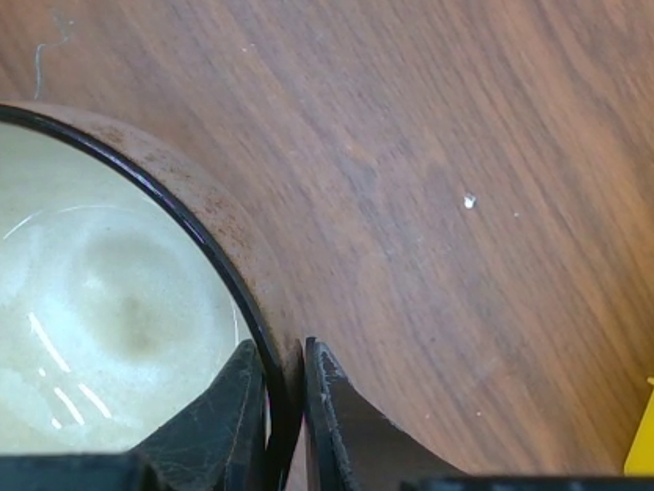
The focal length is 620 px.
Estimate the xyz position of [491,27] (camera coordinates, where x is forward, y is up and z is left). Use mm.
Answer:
(253, 86, -65)

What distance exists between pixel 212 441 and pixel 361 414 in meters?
0.024

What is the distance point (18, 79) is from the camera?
232 millimetres

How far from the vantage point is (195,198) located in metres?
0.128

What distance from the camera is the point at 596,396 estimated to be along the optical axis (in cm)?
27.5

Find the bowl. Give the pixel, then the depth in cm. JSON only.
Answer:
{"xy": [13, 301], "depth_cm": 17.6}

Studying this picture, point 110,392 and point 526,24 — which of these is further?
point 526,24

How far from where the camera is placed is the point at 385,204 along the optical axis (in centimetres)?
25.5

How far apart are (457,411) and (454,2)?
169 mm

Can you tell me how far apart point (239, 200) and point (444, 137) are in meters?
0.087

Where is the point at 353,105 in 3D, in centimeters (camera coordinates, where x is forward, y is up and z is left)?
(24.9, 5.5, -1.0)

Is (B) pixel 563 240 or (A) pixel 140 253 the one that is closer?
(A) pixel 140 253

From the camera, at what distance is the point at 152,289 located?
7.09 inches

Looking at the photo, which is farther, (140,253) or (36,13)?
(36,13)

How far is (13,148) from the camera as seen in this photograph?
0.143 m

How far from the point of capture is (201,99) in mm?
242

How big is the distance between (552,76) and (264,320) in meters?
0.191

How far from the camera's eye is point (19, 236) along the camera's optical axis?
0.170m
